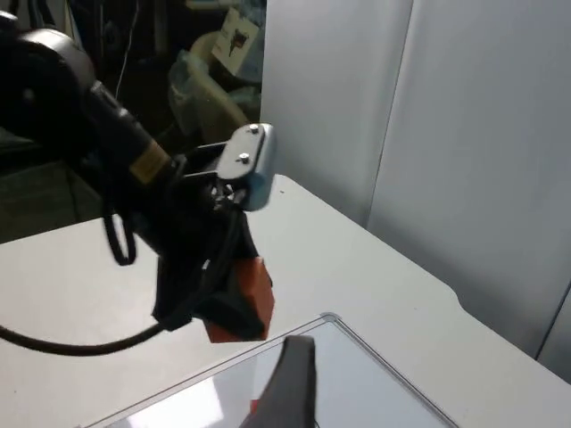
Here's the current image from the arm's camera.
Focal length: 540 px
<question>Does point (129, 89) appear deeper in the image than the orange-red cube located at (260, 291)?</question>
<answer>Yes</answer>
<question>How much distance separates the camera from point (215, 124), in meters? Tell me briefly.</question>
<answer>Around 2.142 m.</answer>
<question>Find the depth of point (404, 391). In meters, please. Tell me briefly.</question>
<answer>0.701 m or so.</answer>
<question>What is the Euclidean distance between the orange-red cube located at (260, 291) and point (228, 308), in meters? Answer in a sentence.</question>
<answer>The distance is about 0.038 m.</answer>
<question>Of the two, point (567, 291) and point (228, 308), which one is farther back? Answer in a sentence.</question>
<answer>Point (567, 291) is more distant.</answer>
<question>Distance of point (252, 390) from the lens, in meters? Tell me briefly.</question>
<answer>0.675 m from the camera.</answer>
<question>Work out how far point (529, 168) is from point (252, 390). In meters, please. Tell me briefly.</question>
<answer>Looks like 0.500 m.</answer>
<question>How far back from the lens is point (529, 168), in meters? Answer in a sentence.</question>
<answer>Point (529, 168) sits about 0.789 m away.</answer>
